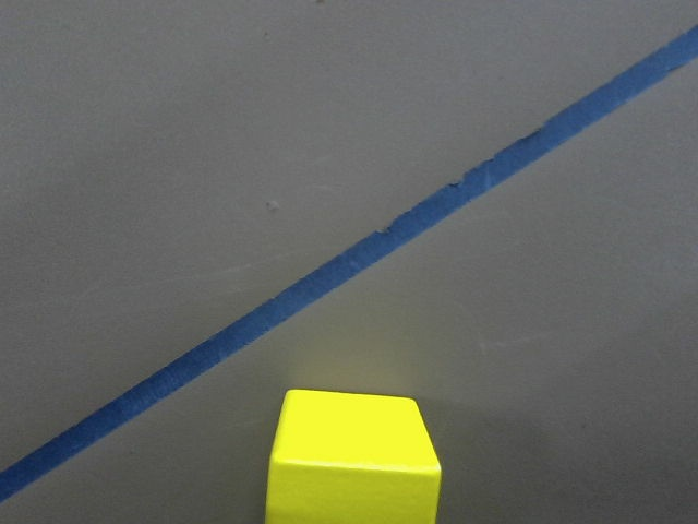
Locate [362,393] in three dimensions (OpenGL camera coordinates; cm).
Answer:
(0.5, -4.9, -19.3)

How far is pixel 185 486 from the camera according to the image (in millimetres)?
196

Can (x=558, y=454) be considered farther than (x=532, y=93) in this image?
Yes

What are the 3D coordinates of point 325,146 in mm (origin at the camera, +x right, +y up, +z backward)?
(-8, 42, -180)

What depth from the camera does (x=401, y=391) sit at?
7.63 inches

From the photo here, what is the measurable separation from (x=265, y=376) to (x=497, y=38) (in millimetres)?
148

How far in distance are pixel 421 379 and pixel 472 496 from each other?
0.175 feet

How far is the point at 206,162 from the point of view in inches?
7.04

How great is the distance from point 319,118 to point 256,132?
22 millimetres

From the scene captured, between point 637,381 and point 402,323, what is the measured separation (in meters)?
0.096

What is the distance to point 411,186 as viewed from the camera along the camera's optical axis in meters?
0.183

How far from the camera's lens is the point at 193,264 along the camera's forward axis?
184 mm

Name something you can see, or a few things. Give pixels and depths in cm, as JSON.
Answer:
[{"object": "yellow block", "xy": [354, 459], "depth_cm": 14.7}]

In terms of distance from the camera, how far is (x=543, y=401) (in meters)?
0.197

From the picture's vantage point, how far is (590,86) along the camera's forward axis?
18.0 cm

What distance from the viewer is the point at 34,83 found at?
0.173 m

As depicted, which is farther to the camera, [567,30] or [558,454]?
[558,454]
